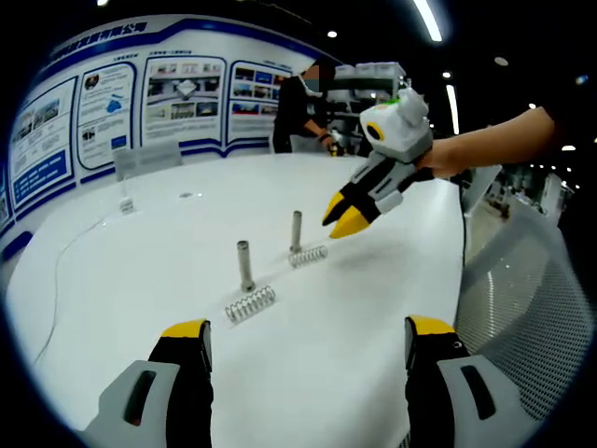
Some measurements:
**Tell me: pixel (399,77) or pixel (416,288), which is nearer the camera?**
pixel (416,288)

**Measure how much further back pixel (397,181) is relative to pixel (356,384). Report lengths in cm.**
roughly 8.4 centimeters

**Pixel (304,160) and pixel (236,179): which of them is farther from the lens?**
pixel (304,160)

